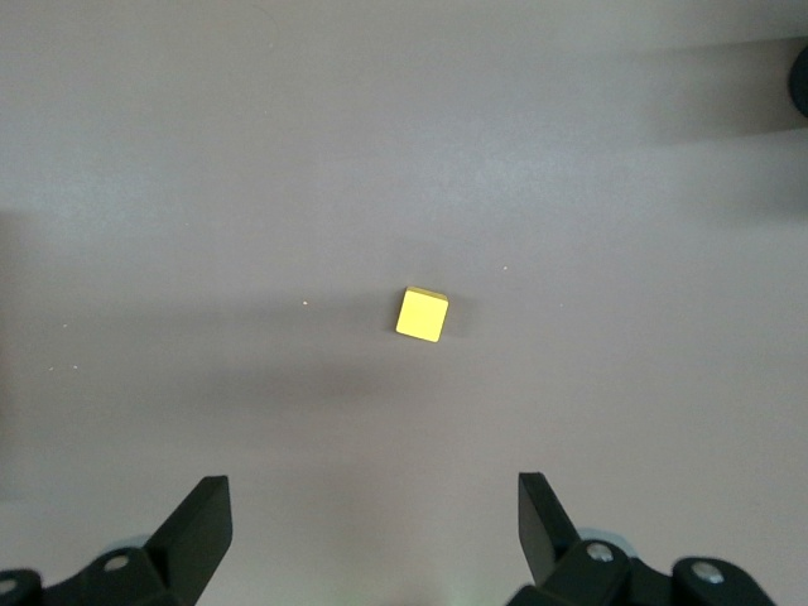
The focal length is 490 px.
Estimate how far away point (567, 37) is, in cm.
54.7
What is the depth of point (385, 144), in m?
0.573
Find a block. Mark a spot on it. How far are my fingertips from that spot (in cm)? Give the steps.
Where the fingertips would meet: pixel (374, 482), depth ≈ 16.4 cm
Block: pixel (422, 316), depth ≈ 56.0 cm
Forward = object depth - fingertip depth = 56.0 - 16.4 = 39.6 cm
Right of the fingertips ≈ 2.8 cm
Down from the fingertips ≈ -4.7 cm
Distance = sqrt(forward^2 + right^2 + down^2) = sqrt(39.6^2 + 2.8^2 + (-4.7)^2) = 40.0 cm
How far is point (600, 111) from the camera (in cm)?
56.0
